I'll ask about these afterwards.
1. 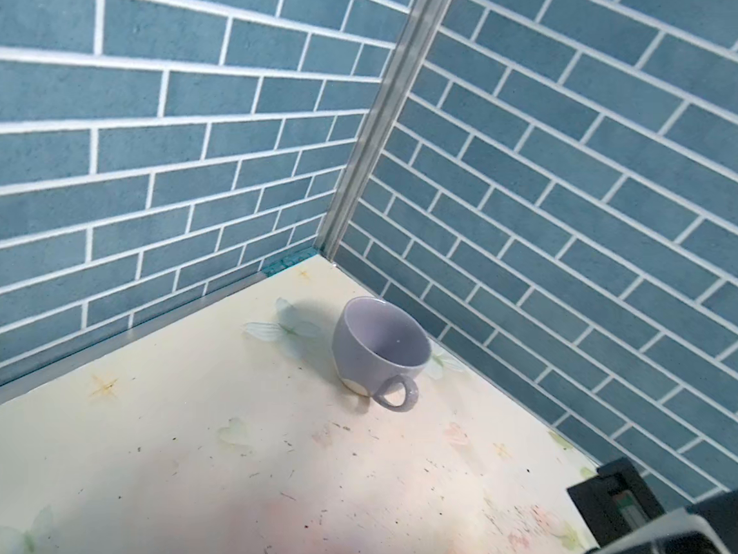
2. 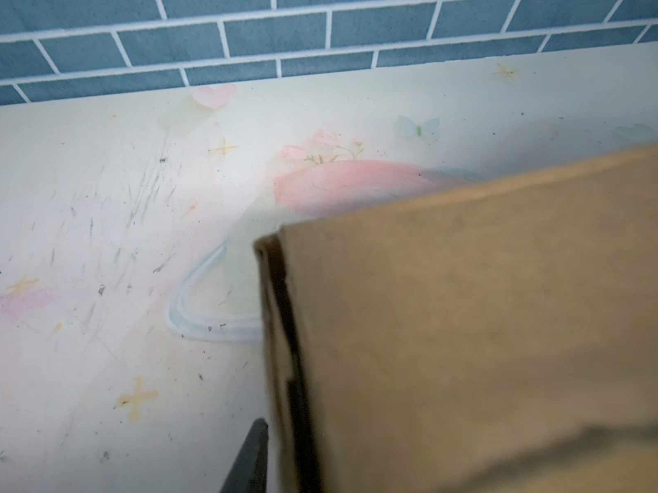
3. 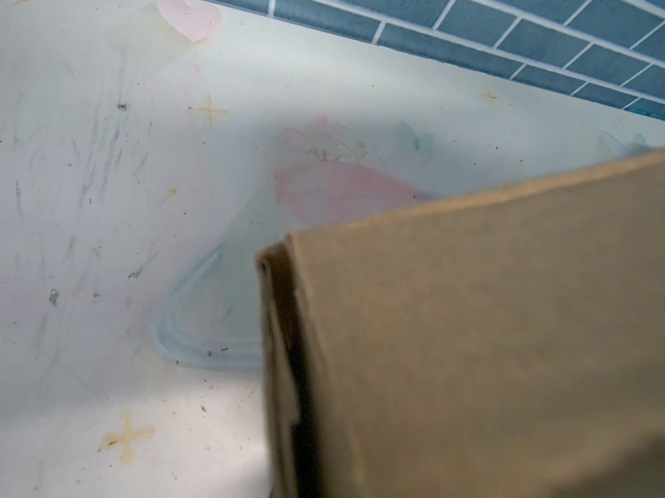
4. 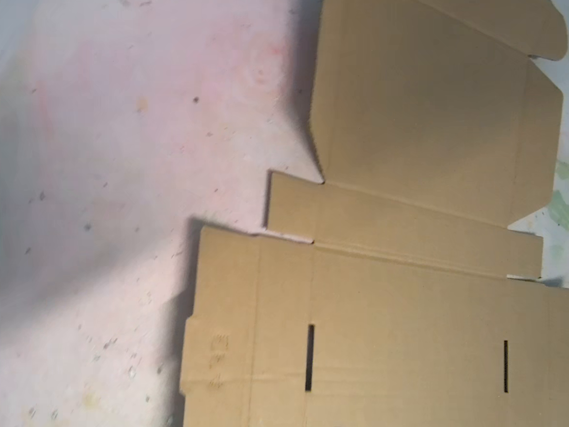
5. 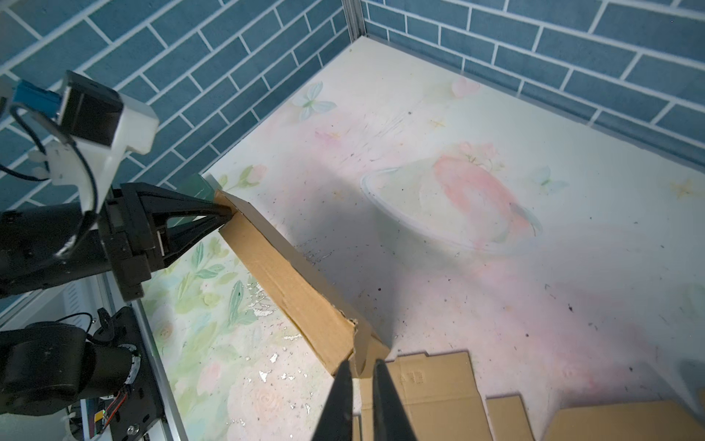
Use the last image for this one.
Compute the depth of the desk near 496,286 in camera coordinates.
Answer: 32.4 cm
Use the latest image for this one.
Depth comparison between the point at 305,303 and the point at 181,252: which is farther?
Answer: the point at 181,252
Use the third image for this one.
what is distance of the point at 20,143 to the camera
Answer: 17.6 cm
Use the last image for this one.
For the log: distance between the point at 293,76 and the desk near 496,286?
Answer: 63.7 cm
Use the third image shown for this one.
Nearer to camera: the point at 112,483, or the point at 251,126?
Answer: the point at 112,483
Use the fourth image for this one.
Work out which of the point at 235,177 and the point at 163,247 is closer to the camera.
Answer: the point at 163,247
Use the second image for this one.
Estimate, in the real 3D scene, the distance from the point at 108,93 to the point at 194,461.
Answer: 44.3 cm
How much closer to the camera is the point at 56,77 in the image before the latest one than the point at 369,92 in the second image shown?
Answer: 18.1 cm
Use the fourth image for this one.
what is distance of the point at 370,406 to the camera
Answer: 24.1 cm
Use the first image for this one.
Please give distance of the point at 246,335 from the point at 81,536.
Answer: 29.0 cm
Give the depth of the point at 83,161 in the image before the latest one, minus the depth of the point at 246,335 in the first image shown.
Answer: -37.2 cm
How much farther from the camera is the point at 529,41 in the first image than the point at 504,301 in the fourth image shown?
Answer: 33.2 cm
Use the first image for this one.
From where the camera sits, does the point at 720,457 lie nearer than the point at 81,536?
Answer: nope
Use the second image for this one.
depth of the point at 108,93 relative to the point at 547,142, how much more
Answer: 5.9 cm
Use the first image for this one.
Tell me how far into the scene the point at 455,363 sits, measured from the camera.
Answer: 70.7 cm
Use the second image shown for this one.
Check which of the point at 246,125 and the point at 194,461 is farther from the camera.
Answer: the point at 246,125
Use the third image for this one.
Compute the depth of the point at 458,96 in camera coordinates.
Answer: 36.5 cm
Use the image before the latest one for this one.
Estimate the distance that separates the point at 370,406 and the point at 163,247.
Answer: 18.3 cm
